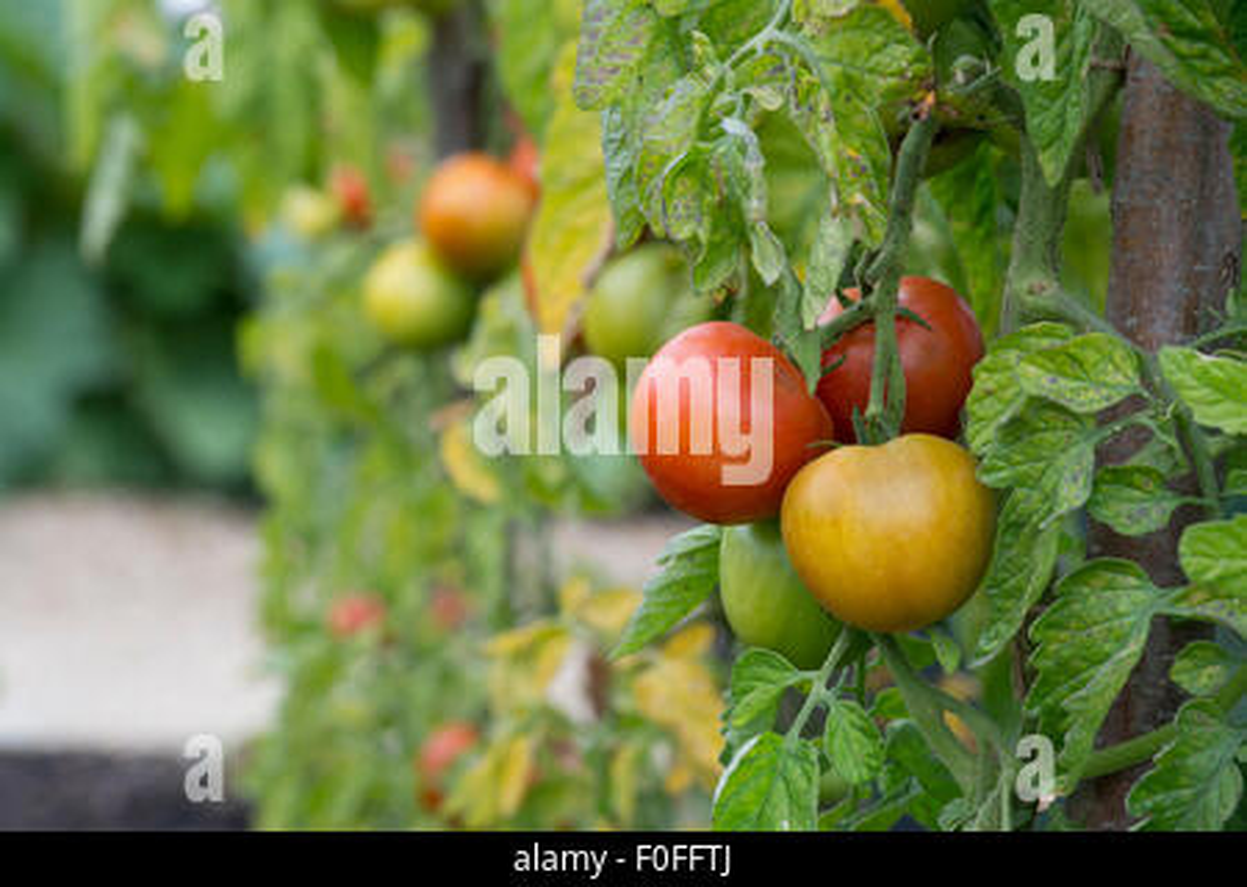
how far away is the green tomato at (771, 597) from the camera in this shot
[m]
Answer:
around 0.748 meters
Please verify whether the lens is less than 0.5 meters from the tomato stem at (890, 284).
Answer:
no
camera to the red tomato at (724, 422) distance pls
[m]
Answer:
around 0.711 meters
distance camera the ripening tomato at (890, 530)
[m]
Answer:
around 0.695 meters
Tell me how far it is between the ripening tomato at (890, 530) and the green tomato at (771, 597). [m]
Answer:
around 0.067 meters
So how far away from us is the surface at (782, 597) in this picture? [m]
Answer:
around 0.747 meters
